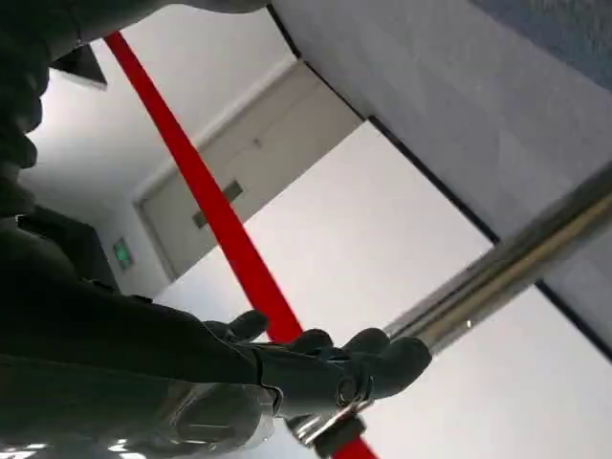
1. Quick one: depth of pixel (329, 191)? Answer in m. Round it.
Approximately 3.26m.
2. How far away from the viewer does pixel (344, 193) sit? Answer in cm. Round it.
It's about 321cm away.
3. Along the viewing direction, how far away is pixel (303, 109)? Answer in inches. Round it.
Looks like 159in.
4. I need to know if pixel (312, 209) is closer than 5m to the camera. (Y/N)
Y.
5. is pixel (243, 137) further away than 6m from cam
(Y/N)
N.
